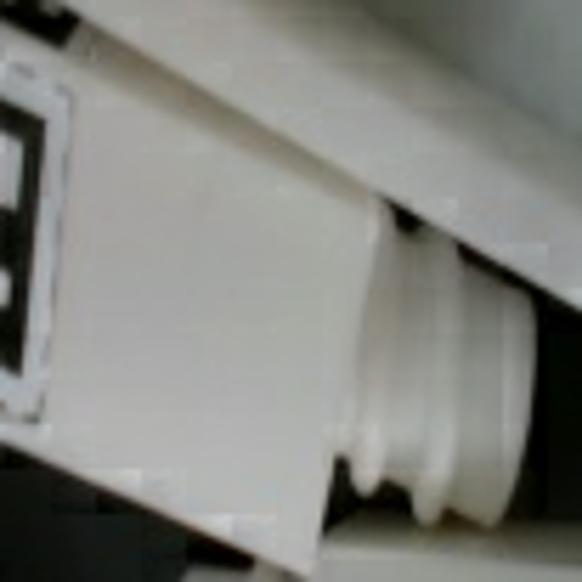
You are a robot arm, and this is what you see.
**What is the distance between the camera and point (409, 70)? Report lengths in millimetres. Digits only.**
119

**If you measured from the camera, would point (579, 353) or point (127, 200) be closer?**
point (127, 200)

**If I'm looking through this camera, how far away is point (251, 76)? Report lengths in millimetres. Digits only.**
105

**What's the camera's distance to point (149, 392)? Report lengths in millimetres. Digits only.**
115

**Estimate the distance from the camera to point (285, 149). Report lengths in millimetres. Digits only.**
111

**Depth of point (115, 375) from the viewer? Report lengths in millimetres. Digits only.**
115

